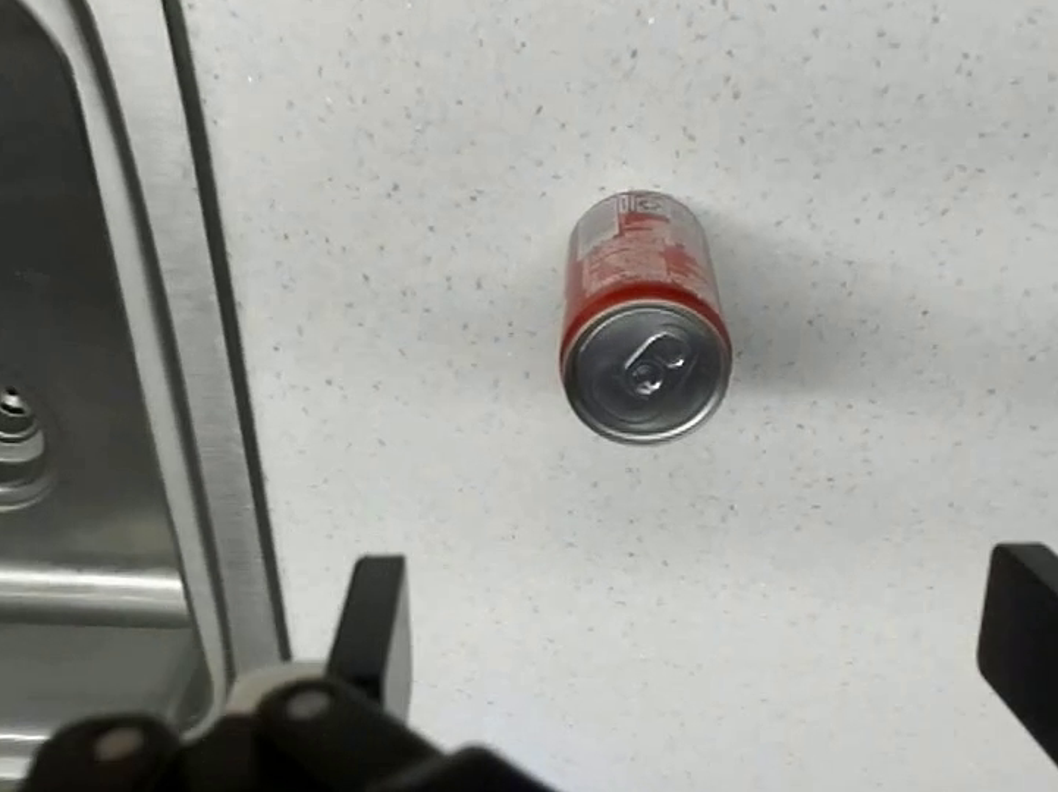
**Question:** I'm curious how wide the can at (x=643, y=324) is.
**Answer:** around 5.1 cm

